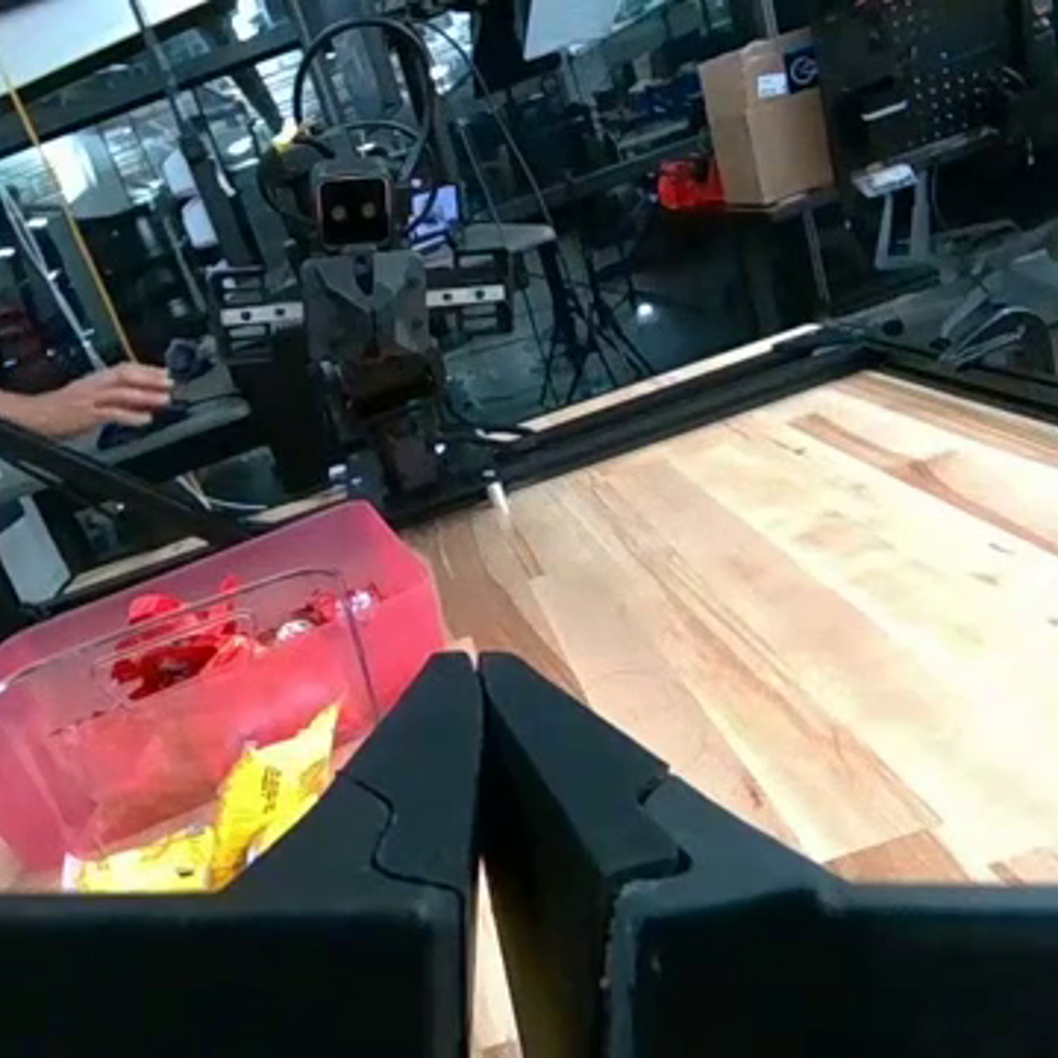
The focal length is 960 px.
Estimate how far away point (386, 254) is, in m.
0.562
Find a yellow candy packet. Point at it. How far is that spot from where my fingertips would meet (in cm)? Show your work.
Where the fingertips would meet: at (487, 691), depth ≈ 10.9 cm
Yellow candy packet: at (274, 783), depth ≈ 36.2 cm
Forward = object depth - fingertip depth = 36.2 - 10.9 = 25.3 cm
Right of the fingertips ≈ -5.6 cm
Down from the fingertips ≈ 7.8 cm
Distance = sqrt(forward^2 + right^2 + down^2) = sqrt(25.3^2 + (-5.6)^2 + 7.8^2) = 27.1 cm
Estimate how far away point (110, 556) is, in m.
0.982
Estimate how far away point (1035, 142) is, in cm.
218.9
